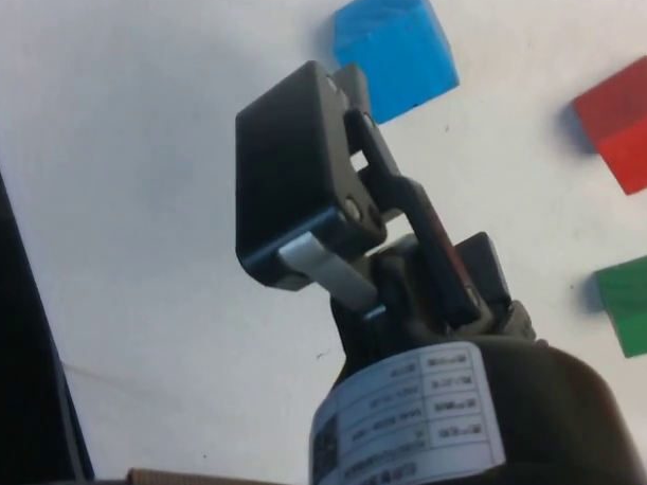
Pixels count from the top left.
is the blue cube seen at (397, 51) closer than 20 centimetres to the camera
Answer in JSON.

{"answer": false}

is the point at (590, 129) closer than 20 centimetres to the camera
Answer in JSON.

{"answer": false}

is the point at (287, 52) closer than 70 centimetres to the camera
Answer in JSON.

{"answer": true}

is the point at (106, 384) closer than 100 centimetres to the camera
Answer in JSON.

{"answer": true}

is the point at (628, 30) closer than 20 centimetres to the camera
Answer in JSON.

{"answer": false}

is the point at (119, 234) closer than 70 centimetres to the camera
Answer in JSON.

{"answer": true}

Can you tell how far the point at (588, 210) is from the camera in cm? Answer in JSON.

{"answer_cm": 45.5}

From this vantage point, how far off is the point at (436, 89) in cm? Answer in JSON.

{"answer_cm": 34.0}

